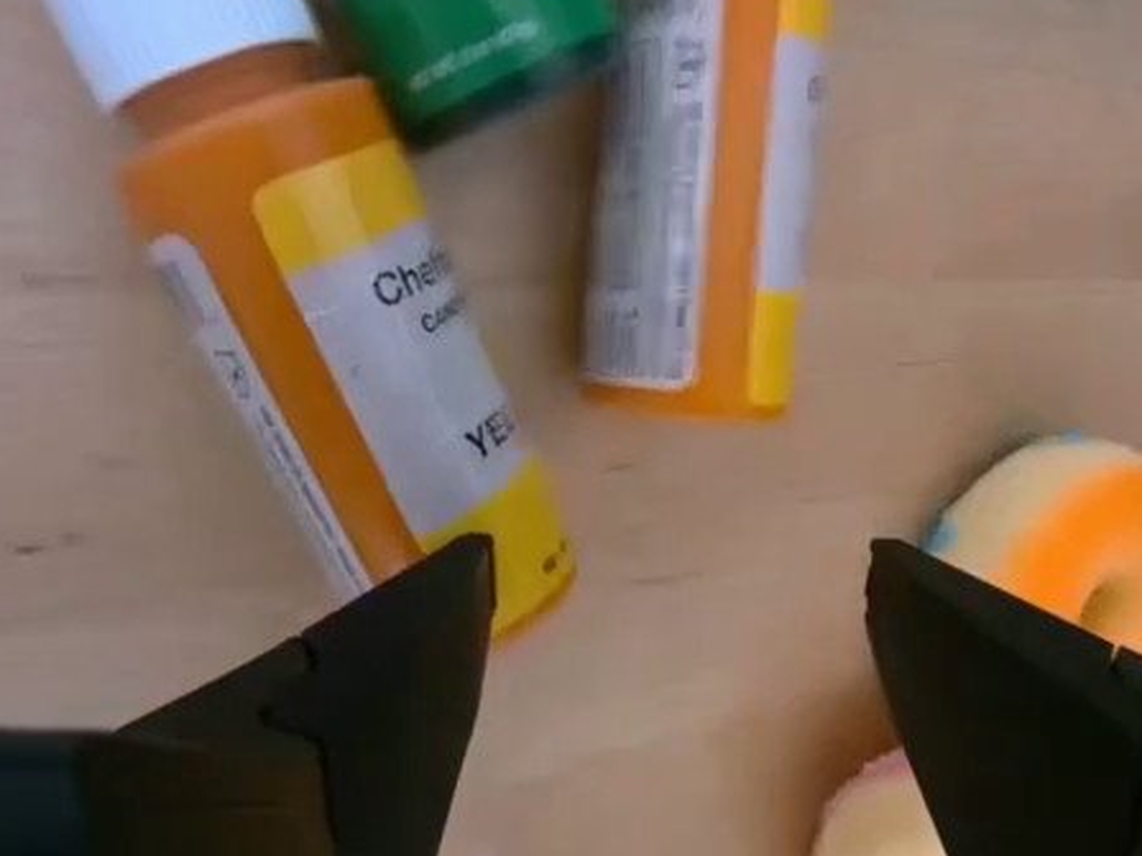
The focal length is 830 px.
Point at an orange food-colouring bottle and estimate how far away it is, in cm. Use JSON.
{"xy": [297, 254], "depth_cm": 9.6}
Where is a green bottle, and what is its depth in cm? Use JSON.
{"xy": [479, 31], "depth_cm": 10.3}
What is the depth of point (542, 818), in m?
0.165
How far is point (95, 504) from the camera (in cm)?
11.9
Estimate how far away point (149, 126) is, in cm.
9.6
